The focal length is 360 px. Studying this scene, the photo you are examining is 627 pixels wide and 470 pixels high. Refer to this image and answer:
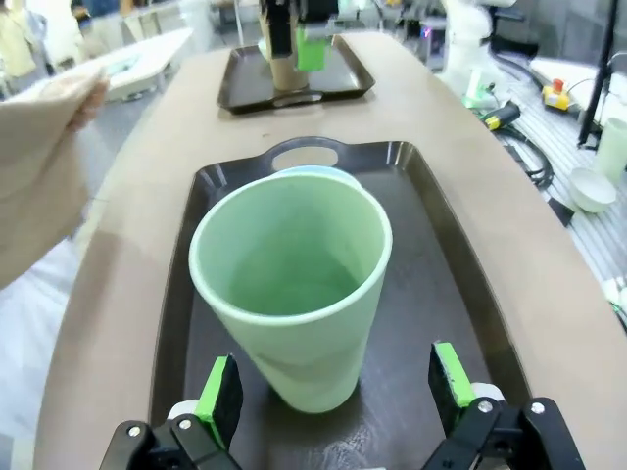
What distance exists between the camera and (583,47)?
90.80 inches

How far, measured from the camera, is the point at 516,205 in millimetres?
388

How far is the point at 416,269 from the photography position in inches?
13.04

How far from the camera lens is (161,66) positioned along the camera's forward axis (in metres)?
0.971

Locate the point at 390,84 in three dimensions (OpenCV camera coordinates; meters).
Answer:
(0.151, -0.303, 0.635)

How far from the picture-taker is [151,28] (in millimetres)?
3160

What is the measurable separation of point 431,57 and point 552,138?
2749mm

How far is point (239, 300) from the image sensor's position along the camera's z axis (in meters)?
0.196

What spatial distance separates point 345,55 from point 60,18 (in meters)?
5.653

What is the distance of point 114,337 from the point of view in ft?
1.007

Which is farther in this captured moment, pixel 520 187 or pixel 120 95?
pixel 120 95

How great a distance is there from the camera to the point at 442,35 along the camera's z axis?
2790mm

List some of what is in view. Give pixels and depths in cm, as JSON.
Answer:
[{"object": "desk", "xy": [148, 176], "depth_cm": 48.8}, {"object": "beige mat", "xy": [118, 284], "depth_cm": 35.3}]

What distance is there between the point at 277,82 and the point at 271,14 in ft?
1.091

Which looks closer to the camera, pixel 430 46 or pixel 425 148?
pixel 425 148

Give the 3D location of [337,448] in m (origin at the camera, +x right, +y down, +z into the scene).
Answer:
(0.018, 0.150, 0.226)

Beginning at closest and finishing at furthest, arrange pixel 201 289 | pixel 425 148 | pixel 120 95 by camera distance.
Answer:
pixel 201 289 → pixel 425 148 → pixel 120 95

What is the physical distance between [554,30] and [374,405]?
4.043m
